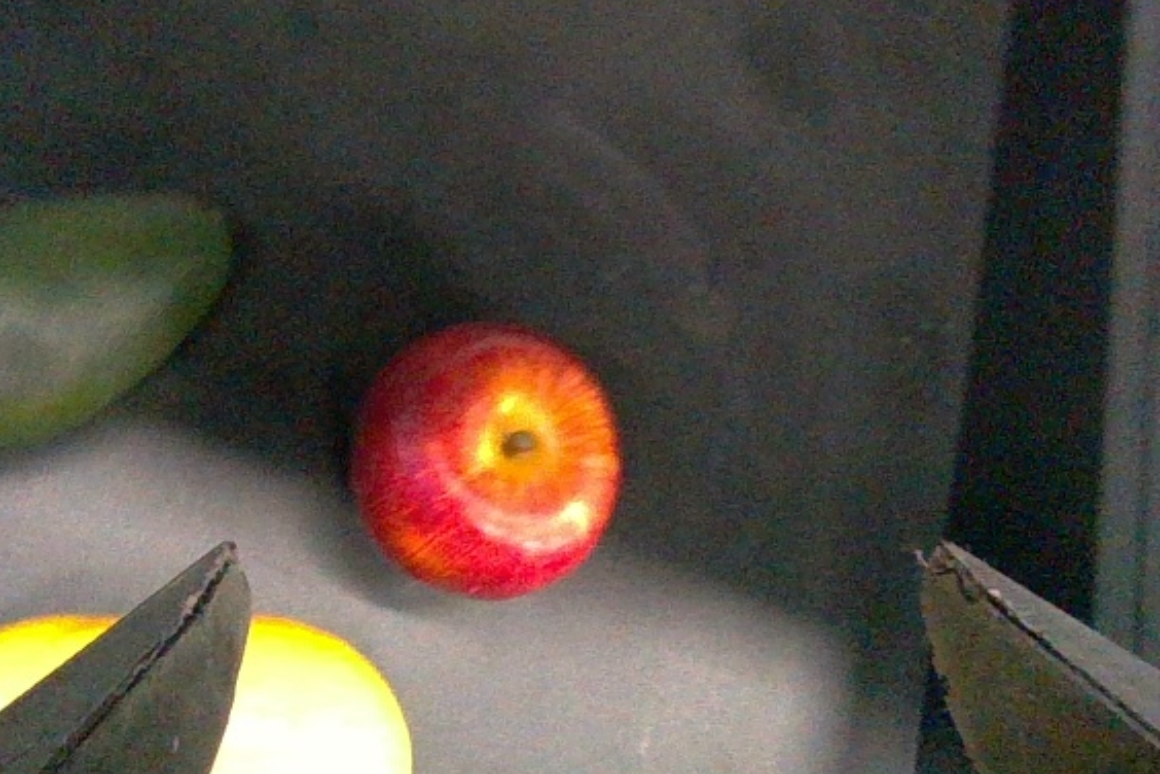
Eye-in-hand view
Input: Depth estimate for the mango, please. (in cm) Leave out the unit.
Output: 20.0
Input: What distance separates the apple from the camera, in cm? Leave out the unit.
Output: 21.9
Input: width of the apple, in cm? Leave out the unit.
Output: 7.7
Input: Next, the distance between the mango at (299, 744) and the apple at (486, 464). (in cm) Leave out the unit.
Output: 8.3
